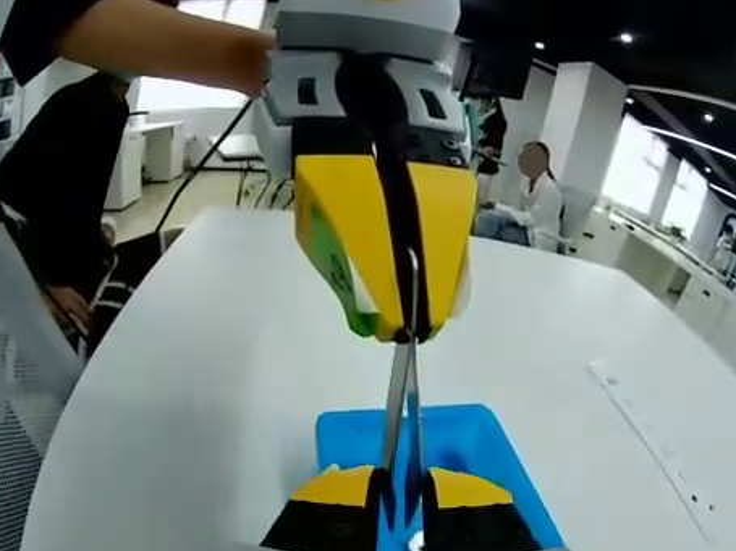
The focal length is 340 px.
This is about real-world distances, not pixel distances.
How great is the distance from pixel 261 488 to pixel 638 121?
5831mm

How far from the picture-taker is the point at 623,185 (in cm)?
389.4

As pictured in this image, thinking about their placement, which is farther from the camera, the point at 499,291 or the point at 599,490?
the point at 499,291

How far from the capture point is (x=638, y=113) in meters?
3.509

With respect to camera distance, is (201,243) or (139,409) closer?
(139,409)

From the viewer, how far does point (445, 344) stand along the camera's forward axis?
366 mm

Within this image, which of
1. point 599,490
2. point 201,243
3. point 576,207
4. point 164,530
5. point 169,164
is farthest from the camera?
point 169,164

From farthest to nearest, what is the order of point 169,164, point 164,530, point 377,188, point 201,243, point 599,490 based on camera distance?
point 169,164, point 201,243, point 599,490, point 164,530, point 377,188

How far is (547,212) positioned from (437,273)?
7.411 ft

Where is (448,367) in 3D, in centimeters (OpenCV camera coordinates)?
(8.2, 9.3, 33.2)

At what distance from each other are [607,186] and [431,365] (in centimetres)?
506.0

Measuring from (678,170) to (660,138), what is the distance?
0.756 m

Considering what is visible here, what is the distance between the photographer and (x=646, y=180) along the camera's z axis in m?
3.893

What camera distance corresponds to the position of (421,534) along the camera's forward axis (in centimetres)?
16.2

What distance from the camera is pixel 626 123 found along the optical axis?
3.560 meters

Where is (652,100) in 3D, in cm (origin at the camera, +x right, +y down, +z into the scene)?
(361.0, -251.6, 289.5)

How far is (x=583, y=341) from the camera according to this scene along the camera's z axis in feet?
1.399

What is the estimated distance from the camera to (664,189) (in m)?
3.950

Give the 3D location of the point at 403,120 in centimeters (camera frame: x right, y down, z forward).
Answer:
(1.1, -5.6, 11.4)

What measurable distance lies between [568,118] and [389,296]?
4.325 meters

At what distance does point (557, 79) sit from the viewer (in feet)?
11.017

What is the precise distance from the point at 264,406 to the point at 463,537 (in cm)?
21.9

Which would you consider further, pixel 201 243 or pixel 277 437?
pixel 201 243
